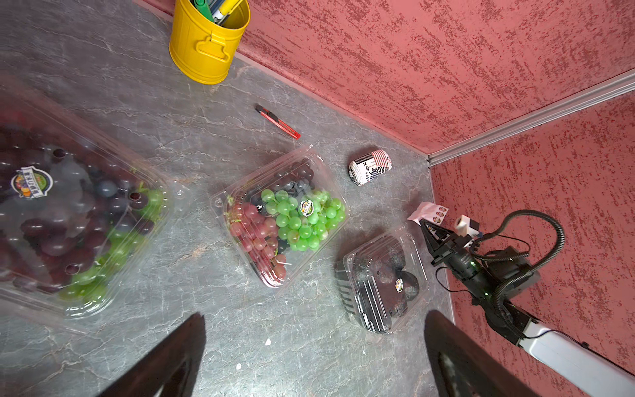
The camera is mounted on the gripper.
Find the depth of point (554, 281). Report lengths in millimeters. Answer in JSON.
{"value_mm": 583}

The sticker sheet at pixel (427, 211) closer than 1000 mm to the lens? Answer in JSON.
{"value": true}

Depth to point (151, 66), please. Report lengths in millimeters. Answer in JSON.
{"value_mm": 336}

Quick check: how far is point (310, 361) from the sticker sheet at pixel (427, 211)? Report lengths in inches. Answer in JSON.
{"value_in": 18.3}

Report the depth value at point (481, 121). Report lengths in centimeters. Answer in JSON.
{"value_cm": 68.4}

